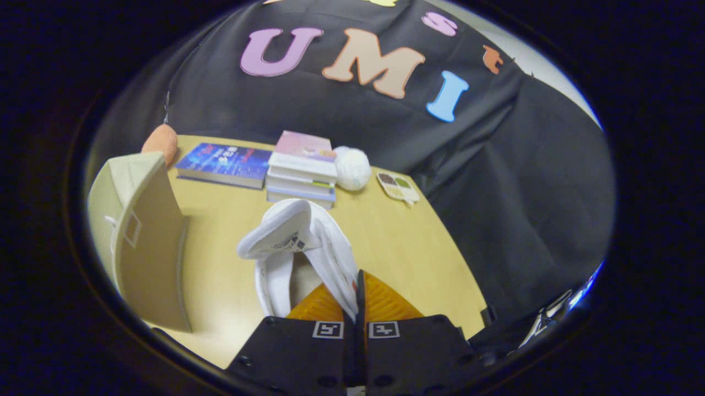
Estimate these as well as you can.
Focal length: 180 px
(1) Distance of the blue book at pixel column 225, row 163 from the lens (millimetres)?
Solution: 369 millimetres.
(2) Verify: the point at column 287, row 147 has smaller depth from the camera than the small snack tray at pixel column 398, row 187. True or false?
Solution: True.
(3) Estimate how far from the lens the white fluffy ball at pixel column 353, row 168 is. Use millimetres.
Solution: 483 millimetres.
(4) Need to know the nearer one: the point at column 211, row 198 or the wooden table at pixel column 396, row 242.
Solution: The point at column 211, row 198.
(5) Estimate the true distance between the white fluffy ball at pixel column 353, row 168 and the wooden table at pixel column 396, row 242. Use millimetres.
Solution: 253 millimetres.
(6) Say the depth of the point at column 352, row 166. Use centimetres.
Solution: 48.2 centimetres.
